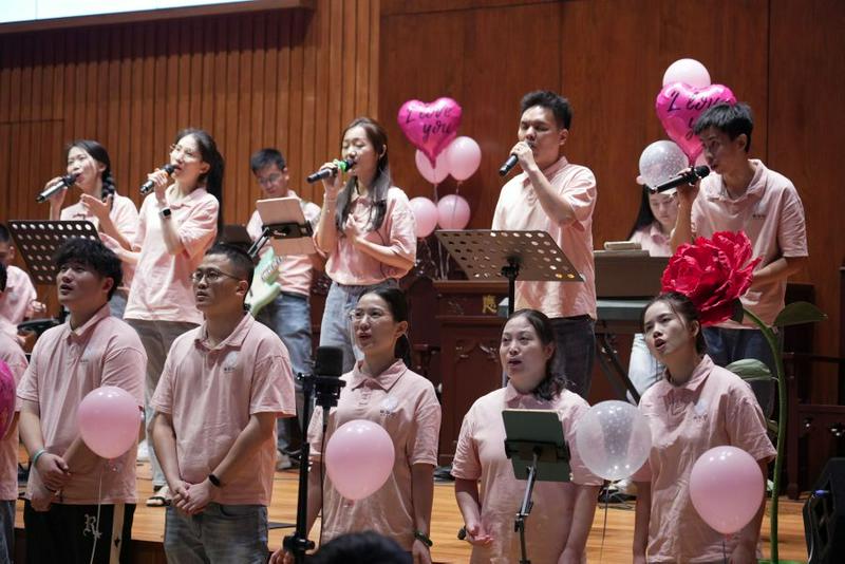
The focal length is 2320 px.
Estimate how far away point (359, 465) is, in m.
6.19
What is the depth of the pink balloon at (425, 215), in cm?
1381.6
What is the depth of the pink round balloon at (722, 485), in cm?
575.2
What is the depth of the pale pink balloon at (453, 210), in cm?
1419.7
